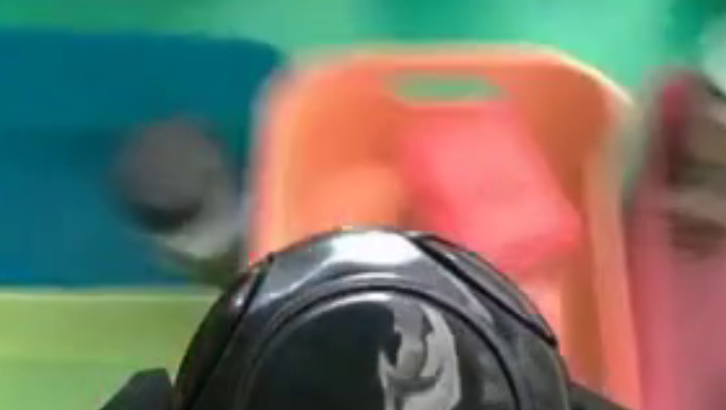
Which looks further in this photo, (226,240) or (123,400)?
(226,240)

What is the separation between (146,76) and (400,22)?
0.145 m

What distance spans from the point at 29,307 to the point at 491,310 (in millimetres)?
287

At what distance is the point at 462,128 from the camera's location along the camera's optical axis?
34.4 centimetres

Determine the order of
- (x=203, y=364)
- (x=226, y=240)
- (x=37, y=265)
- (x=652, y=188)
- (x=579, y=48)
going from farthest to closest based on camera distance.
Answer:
(x=579, y=48) → (x=37, y=265) → (x=652, y=188) → (x=226, y=240) → (x=203, y=364)

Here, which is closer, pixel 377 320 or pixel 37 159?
pixel 377 320

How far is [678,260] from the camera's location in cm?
40.7

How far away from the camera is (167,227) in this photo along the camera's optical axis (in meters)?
0.309

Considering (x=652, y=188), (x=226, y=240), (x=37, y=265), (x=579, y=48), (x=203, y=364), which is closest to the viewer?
(x=203, y=364)

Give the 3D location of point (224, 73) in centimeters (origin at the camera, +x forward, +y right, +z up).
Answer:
(43.6, -7.2, 6.7)

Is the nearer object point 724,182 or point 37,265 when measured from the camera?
point 724,182

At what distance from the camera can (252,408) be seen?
8.7cm

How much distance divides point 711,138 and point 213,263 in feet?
0.645

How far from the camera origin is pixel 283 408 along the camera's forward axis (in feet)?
0.285

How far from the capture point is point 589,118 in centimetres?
37.2

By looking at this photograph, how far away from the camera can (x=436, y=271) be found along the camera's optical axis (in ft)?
0.312

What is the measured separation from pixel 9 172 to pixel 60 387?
130 millimetres

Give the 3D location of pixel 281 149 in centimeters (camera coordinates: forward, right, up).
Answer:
(34.6, -3.4, 2.2)

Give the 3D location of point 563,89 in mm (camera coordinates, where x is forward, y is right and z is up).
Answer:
(370, 83, 48)

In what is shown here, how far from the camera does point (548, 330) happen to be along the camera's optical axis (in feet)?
0.315

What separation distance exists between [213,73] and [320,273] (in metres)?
0.358

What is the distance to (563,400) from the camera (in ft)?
0.306
